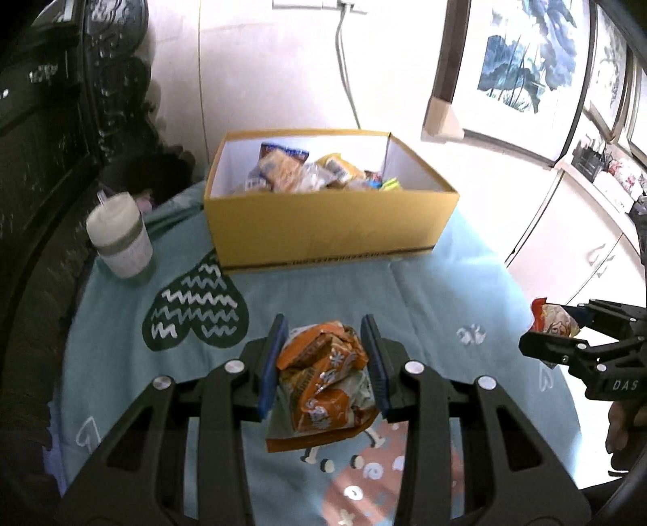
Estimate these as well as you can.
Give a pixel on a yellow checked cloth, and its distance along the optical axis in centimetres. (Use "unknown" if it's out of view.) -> unknown
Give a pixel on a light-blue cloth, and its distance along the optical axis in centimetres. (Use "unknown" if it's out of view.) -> column 425, row 291, 32.9 centimeters
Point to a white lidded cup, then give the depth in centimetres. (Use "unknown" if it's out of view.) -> column 121, row 239, 23.0 centimeters
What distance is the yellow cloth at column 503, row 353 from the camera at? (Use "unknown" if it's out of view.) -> unknown
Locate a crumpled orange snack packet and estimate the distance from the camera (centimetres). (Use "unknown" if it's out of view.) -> column 324, row 372, 8.5 centimeters
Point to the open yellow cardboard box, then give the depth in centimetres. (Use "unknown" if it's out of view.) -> column 324, row 227, 29.4 centimeters
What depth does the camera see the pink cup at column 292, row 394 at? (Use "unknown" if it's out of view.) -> unknown
